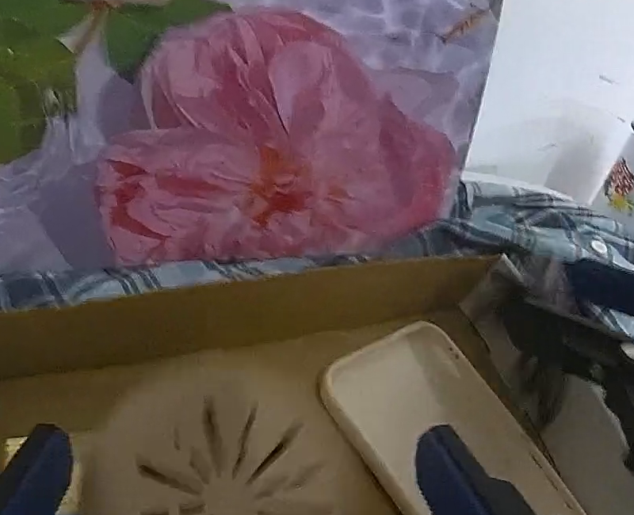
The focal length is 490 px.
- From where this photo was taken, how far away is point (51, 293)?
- 7.2 inches
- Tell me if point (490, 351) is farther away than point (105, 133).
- yes
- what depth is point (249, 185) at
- 8.4 inches
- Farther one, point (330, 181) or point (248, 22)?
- point (330, 181)
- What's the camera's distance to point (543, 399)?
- 8.0 inches
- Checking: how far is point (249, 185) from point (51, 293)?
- 3.9 inches
